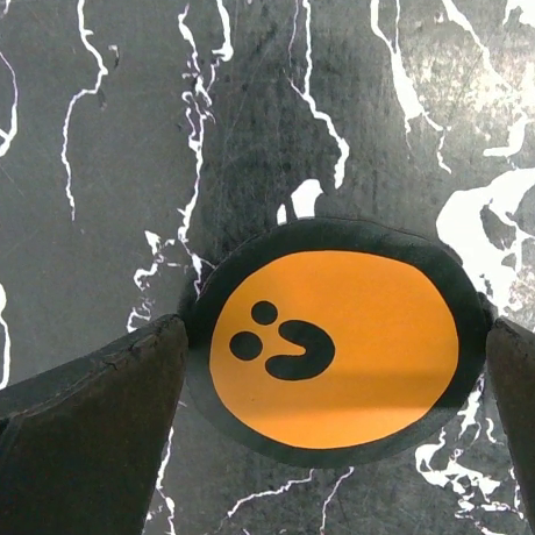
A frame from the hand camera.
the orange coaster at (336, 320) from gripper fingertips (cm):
0.3
